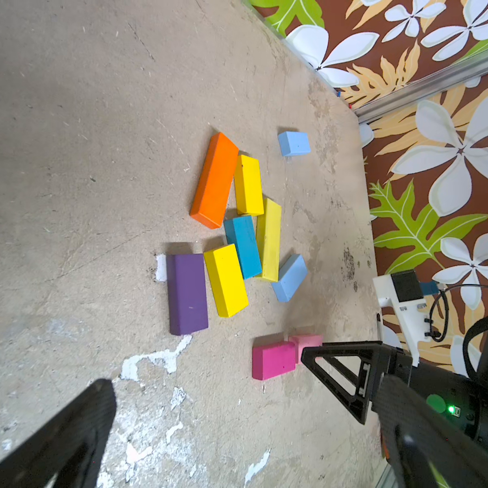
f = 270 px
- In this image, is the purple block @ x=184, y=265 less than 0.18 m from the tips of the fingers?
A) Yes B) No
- A
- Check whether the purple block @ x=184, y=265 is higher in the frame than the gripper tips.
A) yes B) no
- A
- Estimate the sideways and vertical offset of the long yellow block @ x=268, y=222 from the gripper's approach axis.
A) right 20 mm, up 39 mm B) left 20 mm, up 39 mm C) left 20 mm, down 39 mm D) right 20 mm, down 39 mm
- D
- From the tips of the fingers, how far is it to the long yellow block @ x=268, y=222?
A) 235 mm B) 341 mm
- A
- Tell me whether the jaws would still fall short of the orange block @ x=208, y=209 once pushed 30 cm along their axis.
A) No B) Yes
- A
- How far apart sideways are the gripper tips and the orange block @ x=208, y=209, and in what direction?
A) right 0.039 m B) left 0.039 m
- B
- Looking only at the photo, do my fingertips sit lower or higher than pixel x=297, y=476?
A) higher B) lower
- A
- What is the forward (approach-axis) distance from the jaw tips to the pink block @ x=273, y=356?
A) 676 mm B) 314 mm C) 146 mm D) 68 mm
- C
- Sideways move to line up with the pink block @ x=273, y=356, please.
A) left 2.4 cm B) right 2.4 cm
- B
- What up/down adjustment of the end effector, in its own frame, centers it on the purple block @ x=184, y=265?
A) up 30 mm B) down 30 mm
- B
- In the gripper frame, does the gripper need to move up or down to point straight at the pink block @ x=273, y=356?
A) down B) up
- A
